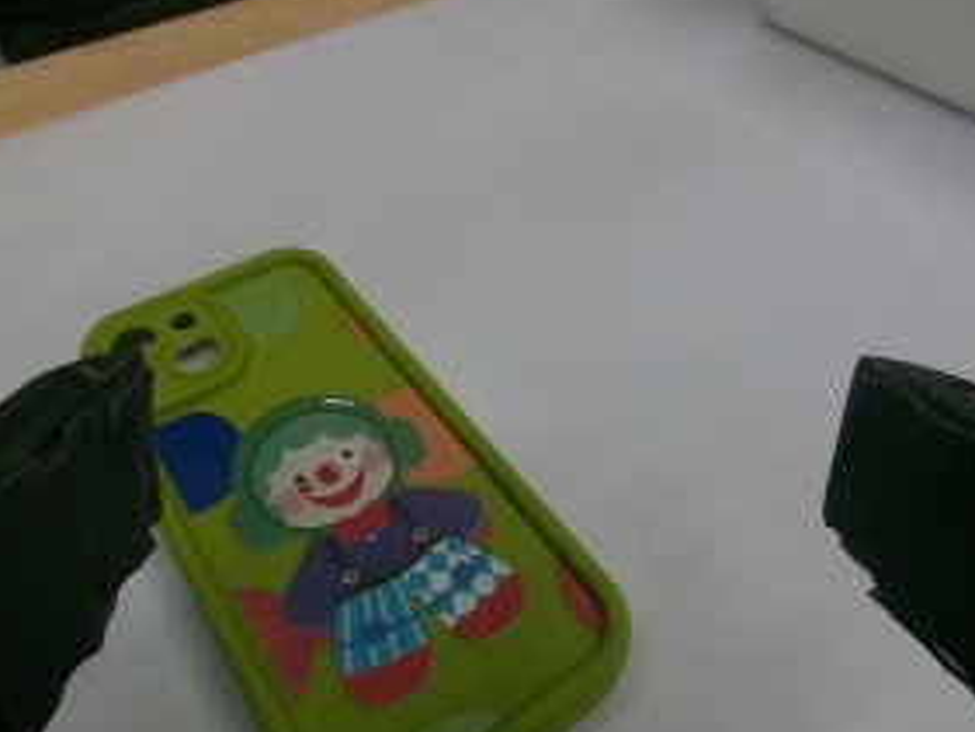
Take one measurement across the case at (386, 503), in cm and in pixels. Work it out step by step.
Real size ≈ 7.3 cm
Endpoints: (199, 599), (489, 451)
Size in pixels = √((489 - 199)² + (599 - 451)²) = 326 px
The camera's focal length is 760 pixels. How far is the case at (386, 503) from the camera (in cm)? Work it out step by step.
Depth = focal length × real size / size in pixels = 760 × 7.3 / 326 = 17.0 cm
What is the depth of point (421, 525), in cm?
17.0
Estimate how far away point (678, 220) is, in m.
0.26
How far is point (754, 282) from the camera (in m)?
0.24
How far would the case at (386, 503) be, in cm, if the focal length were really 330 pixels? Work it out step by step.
Depth = focal length × real size / size in pixels = 330 × 7.3 / 326 = 7.4 cm
